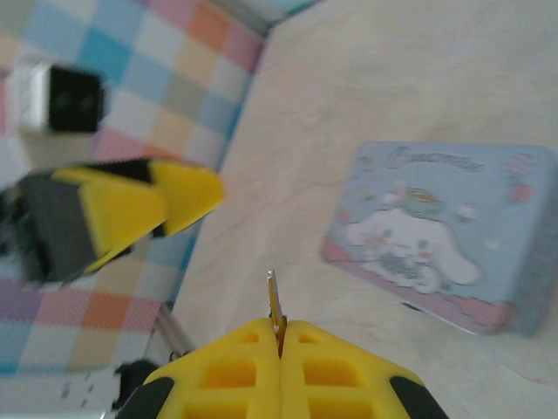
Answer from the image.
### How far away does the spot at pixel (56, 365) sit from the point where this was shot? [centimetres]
It's roughly 73.7 centimetres from the lens.

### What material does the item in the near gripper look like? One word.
Metal

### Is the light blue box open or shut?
The light blue box is shut.

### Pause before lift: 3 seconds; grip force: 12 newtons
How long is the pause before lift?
3 seconds

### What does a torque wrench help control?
How tightly a bolt is turned

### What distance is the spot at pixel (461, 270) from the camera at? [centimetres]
The depth is 23.5 centimetres.

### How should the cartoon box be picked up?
Gently, by its sides

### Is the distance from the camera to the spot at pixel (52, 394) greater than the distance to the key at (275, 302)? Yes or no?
yes

